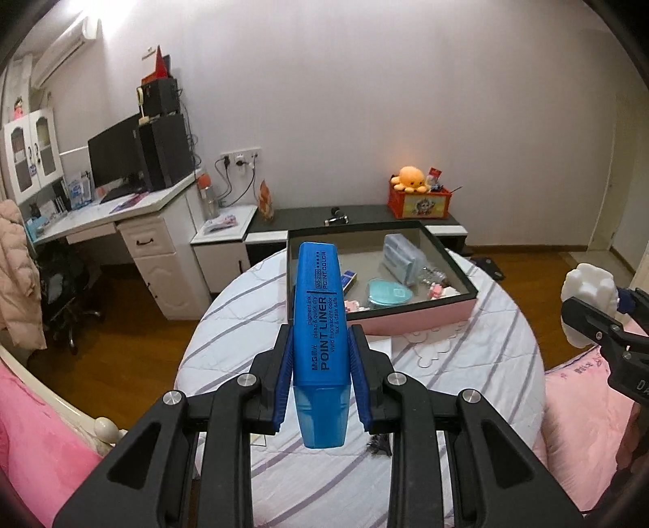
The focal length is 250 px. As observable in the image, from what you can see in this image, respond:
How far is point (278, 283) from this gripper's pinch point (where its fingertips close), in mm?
323

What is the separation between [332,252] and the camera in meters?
0.138

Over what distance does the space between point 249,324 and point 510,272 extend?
6.267 feet

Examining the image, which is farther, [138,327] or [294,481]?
[138,327]

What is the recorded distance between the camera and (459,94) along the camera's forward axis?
1.038 metres

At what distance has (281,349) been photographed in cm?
9.4

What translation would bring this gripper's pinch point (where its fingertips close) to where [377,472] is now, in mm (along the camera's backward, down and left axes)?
(-57, 177, -61)

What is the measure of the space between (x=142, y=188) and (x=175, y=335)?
33.40 inches

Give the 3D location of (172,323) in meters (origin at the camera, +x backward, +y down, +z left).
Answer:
(-1.296, 0.335, 0.875)

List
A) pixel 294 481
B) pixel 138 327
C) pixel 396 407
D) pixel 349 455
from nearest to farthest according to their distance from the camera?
1. pixel 396 407
2. pixel 294 481
3. pixel 349 455
4. pixel 138 327

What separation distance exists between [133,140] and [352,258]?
1.424 metres

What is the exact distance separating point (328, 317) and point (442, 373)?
257 millimetres

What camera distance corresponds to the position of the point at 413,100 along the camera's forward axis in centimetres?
110.2

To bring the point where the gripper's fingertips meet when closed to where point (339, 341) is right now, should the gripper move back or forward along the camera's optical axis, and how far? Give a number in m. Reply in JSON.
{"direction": "back", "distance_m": 0.025}

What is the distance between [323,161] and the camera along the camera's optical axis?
52.14 inches

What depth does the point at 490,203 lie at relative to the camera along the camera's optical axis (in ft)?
4.769

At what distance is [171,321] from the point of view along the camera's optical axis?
1.309 meters

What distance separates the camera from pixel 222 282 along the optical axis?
1336 millimetres

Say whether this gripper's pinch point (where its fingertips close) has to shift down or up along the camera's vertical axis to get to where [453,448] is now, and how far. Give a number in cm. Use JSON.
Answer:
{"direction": "down", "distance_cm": 2.0}

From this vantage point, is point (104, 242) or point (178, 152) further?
point (104, 242)

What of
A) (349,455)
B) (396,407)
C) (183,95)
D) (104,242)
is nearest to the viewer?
(396,407)

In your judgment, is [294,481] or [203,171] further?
[203,171]

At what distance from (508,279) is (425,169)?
0.989 m

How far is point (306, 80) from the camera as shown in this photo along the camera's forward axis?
41.22 inches

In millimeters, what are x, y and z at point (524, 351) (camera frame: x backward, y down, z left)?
(-273, 130, -319)

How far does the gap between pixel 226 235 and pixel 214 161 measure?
496 mm

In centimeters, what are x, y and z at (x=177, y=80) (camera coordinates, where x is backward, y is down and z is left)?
(-95.9, -107.6, 81.5)
